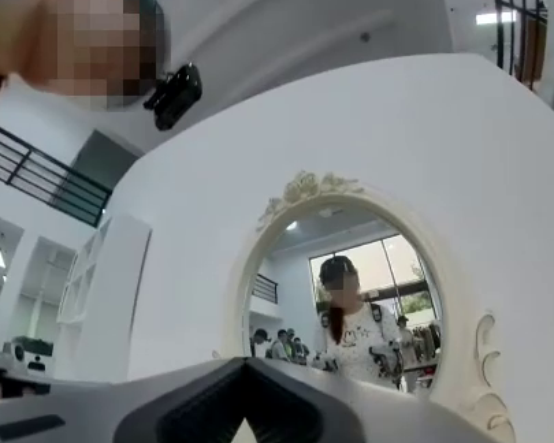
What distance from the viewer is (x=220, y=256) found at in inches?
26.59

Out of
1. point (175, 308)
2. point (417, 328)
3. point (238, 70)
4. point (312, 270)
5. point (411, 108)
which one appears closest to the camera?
point (417, 328)

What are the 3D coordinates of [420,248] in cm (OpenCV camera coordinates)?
(28.4, 4.4, 37.5)

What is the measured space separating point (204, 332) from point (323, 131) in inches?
30.74

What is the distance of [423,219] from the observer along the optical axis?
1.273ft

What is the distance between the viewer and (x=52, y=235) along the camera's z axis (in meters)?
1.850

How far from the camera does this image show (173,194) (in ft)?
3.903

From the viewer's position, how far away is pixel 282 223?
585 millimetres

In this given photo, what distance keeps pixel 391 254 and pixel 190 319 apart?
631mm

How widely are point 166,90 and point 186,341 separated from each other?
2.268 feet

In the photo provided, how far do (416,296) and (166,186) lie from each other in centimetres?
149.7

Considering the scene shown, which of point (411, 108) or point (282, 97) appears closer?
point (411, 108)

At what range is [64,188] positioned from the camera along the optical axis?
7.946 feet

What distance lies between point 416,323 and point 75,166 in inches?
187.47

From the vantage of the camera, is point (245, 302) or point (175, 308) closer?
point (245, 302)

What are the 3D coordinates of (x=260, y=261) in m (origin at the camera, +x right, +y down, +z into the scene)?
(-0.045, 0.113, 0.575)

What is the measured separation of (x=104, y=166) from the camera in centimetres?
332.2

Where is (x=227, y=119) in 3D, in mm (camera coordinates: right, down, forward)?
(-310, -691, 1321)

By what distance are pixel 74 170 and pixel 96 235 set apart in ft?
10.246

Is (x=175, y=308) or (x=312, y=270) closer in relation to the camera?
(x=312, y=270)

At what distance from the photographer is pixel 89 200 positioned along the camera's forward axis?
2.737m

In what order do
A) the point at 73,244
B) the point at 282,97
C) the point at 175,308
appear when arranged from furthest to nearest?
the point at 73,244 > the point at 282,97 > the point at 175,308

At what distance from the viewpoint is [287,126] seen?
0.858 m
